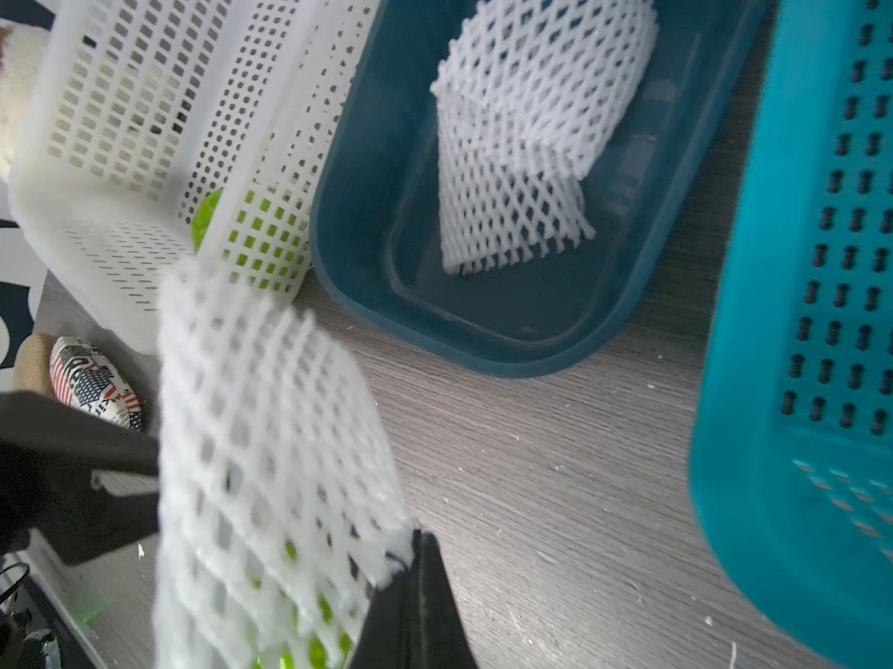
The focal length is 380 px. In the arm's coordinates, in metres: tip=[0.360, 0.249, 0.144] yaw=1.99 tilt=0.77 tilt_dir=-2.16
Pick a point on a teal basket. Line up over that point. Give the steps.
Teal basket: at (809, 428)
Spot straight below the gripper: (525, 473)
Offset right in the image ≈ 0.117 m
Offset up in the image ≈ 0.027 m
Image right, in the arm's axes = (cos(yaw), sin(yaw)) = (cos(1.99), sin(1.99)) = (-0.407, 0.913)
Image up, in the arm's axes = (-sin(yaw), cos(yaw)) = (-0.913, -0.407)
Move = offset right × image right + offset up × image up = 0.117 × (-0.407, 0.913) + 0.027 × (-0.913, -0.407) = (-0.072, 0.096) m
Target = tip + move = (0.360, 0.249) + (-0.072, 0.096) = (0.288, 0.345) m
Distance to move = √((-0.072)² + 0.096²) = 0.120 m
Already lined up (within 0.02 m)? 0.120 ≥ 0.02, so no
